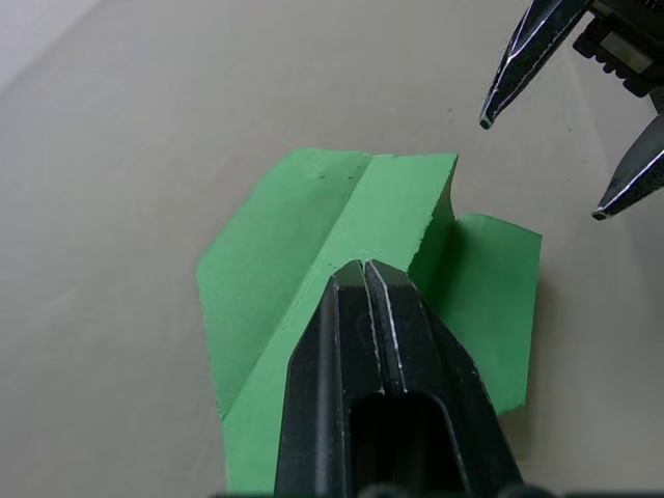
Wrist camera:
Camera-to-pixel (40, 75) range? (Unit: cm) 16.7 centimetres
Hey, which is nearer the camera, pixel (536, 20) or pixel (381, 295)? Pixel (381, 295)
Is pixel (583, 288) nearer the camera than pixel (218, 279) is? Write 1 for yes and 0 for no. 0
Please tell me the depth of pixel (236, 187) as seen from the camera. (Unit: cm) 15.6 centimetres
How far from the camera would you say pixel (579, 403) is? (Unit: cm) 13.5 centimetres
